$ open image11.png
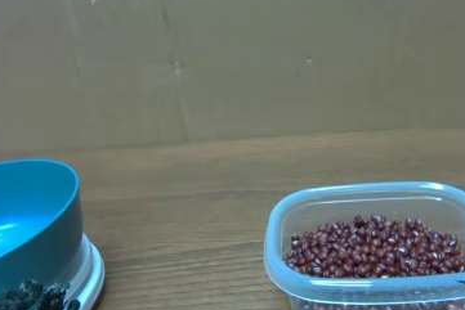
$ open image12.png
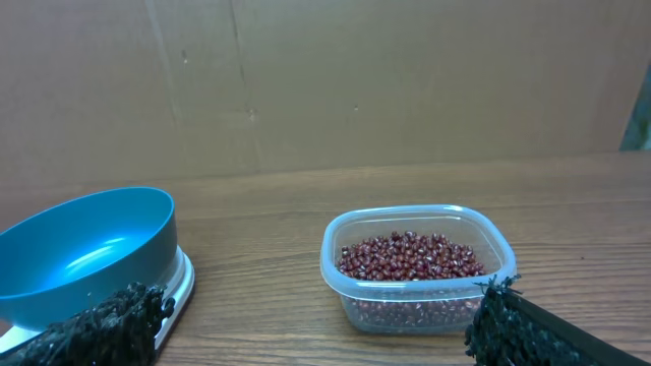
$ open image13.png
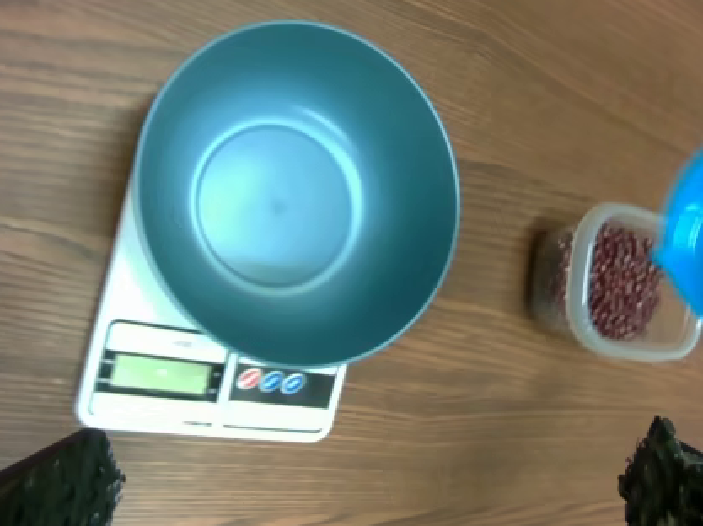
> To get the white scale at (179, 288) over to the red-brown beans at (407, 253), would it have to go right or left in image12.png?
right
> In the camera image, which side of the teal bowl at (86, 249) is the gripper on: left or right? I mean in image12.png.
right
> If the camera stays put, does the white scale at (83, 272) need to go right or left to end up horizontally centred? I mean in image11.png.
right
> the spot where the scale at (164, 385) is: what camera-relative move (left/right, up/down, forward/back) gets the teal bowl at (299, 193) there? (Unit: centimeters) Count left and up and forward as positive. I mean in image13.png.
(7.4, -11.2, -2.0)
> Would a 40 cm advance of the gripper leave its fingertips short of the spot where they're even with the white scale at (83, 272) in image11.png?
No
